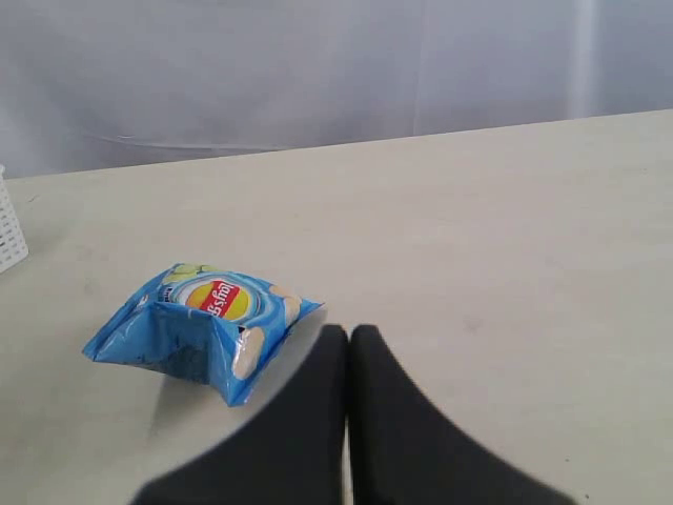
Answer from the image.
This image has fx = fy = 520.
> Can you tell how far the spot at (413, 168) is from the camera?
585 mm.
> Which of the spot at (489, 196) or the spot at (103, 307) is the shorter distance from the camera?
The spot at (103, 307).
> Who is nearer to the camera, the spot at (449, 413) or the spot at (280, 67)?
The spot at (449, 413).
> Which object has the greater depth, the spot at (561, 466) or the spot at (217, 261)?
The spot at (217, 261).
